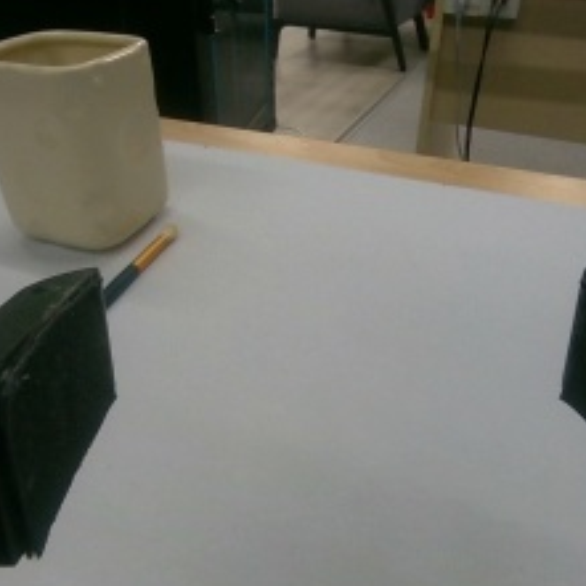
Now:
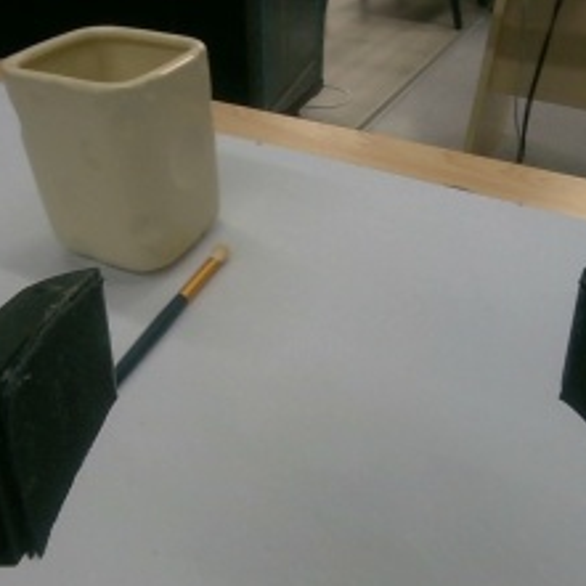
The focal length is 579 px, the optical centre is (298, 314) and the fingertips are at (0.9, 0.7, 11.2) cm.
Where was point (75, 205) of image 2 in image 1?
[31, 187]
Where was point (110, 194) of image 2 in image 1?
[62, 172]
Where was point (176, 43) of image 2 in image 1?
[119, 41]
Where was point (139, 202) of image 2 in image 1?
[90, 179]
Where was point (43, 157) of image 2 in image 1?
[0, 142]
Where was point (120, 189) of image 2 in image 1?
[72, 166]
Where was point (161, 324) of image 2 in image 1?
[113, 291]
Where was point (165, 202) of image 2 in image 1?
[114, 179]
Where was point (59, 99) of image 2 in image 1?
[13, 83]
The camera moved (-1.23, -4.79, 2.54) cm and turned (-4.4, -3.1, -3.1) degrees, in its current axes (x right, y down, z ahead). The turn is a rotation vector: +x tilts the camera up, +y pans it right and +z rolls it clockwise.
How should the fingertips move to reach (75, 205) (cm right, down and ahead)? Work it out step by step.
Same point in image 1: (31, 187)
Lens distortion: small
With the camera's turn undone = (31, 187) rotated by (4.4, 3.1, 3.1) degrees = (71, 130)
Disparity in y = 130 - 205 = -75 px
Pixels from centre = 130 - 314 = -184 px
Depth = (focal length × move down - pixels from centre × move ahead) / disparity = (579 × (-4.79) - (-184) × 2.54) / (-75) = (-2773.41 - (-467.36)) / (-75) = -2306.05 / (-75) = 30.7 cm
Right of the camera = (x - centre x) × depth / focal length = (75 - 298) × 30.7 / 579 = -11.8 cm
Down from the camera = (y - centre y) × depth / focal length = (205 - 314) × 30.7 / 579 = -5.8 cm
From the fingertips = (right, down, depth) - fingertips = (-11.8, -5.8, 30.7) - (0.9, 0.7, 11.2) = (-12.7, -6.5, 19.5) cm
Is that point where the fingertips would close? no
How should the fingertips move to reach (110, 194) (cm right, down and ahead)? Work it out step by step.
Same point in image 1: (62, 172)
Lens distortion: small
With the camera's turn undone = (62, 172) rotated by (4.4, 3.1, 3.1) degrees = (102, 115)
Disparity in y = 115 - 194 = -79 px
Pixels from centre = 115 - 314 = -199 px
Depth = (focal length × move down - pixels from centre × move ahead) / disparity = (579 × (-4.79) - (-199) × 2.54) / (-79) = (-2773.41 - (-505.46)) / (-79) = -2267.95 / (-79) = 28.7 cm
Right of the camera = (x - centre x) × depth / focal length = (110 - 298) × 28.7 / 579 = -9.3 cm
Down from the camera = (y - centre y) × depth / focal length = (194 - 314) × 28.7 / 579 = -5.9 cm
From the fingertips = (right, down, depth) - fingertips = (-9.3, -5.9, 28.7) - (0.9, 0.7, 11.2) = (-10.2, -6.6, 17.5) cm
Is that point where the fingertips would close? no
